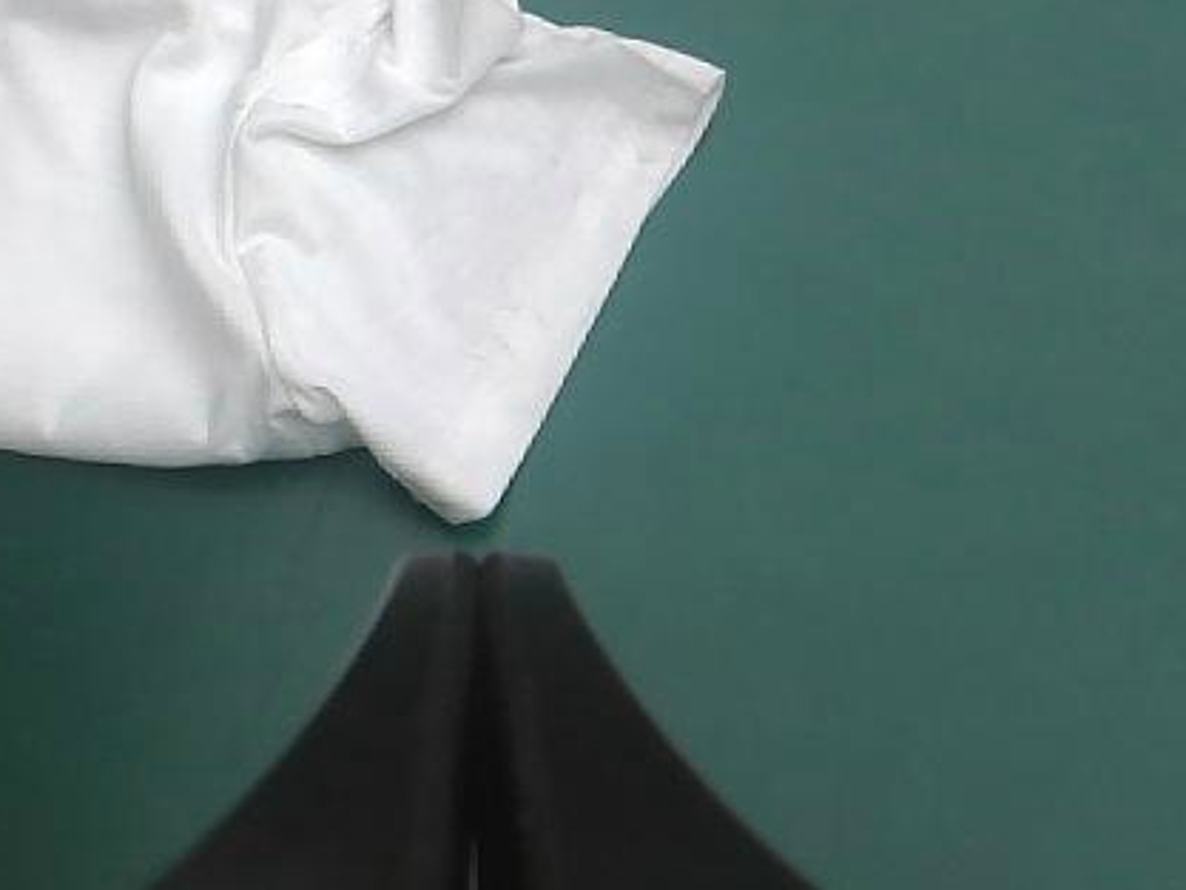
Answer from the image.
the sleeve located at (x=459, y=160)_width - 0.13 m
the sleeve located at (x=459, y=160)–the T-shirt located at (x=38, y=95) distance - 0.14 m
the sleeve located at (x=459, y=160) depth (from camera) - 0.47 m
